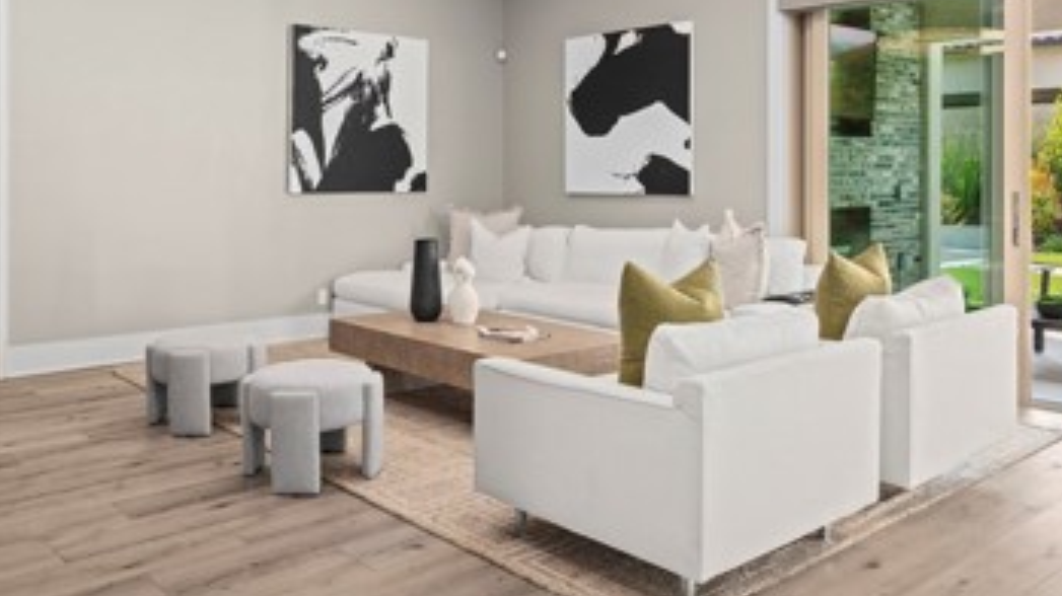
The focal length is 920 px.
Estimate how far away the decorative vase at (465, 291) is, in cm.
517.9
